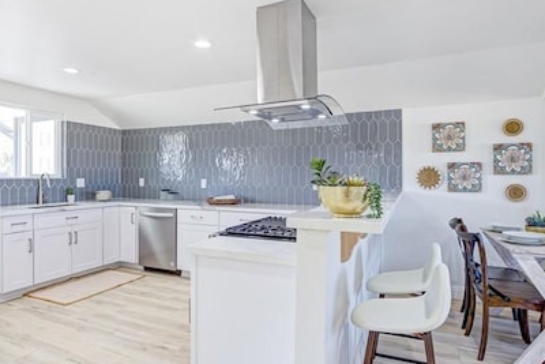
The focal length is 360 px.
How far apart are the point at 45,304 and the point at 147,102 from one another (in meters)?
2.65

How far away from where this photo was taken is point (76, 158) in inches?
187

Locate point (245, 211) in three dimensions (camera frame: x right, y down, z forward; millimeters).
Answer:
(-309, 333, 4024)

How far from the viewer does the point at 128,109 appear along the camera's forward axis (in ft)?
16.2

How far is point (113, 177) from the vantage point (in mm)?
5416

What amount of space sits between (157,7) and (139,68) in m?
1.40

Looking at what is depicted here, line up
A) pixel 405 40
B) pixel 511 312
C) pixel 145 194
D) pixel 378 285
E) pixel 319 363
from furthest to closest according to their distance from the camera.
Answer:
1. pixel 145 194
2. pixel 511 312
3. pixel 405 40
4. pixel 378 285
5. pixel 319 363

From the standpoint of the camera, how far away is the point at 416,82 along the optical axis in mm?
3615

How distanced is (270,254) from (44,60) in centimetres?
296

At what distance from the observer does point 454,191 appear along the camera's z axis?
3.88 meters

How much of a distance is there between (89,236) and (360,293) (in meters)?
3.30

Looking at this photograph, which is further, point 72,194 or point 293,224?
point 72,194

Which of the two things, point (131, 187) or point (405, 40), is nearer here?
point (405, 40)

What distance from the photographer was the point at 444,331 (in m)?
2.99

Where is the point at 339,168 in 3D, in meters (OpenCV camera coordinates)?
(0.77, -0.16, 4.34)

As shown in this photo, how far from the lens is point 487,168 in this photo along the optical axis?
3794 mm

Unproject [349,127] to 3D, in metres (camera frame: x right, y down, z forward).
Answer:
(0.87, -0.62, 4.27)

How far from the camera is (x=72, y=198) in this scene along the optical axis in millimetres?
4515

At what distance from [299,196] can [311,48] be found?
8.01 ft

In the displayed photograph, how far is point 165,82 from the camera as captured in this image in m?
4.01

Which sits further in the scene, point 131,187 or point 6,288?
point 131,187

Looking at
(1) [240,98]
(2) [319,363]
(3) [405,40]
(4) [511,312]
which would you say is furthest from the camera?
(1) [240,98]

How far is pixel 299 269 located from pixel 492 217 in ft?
10.1
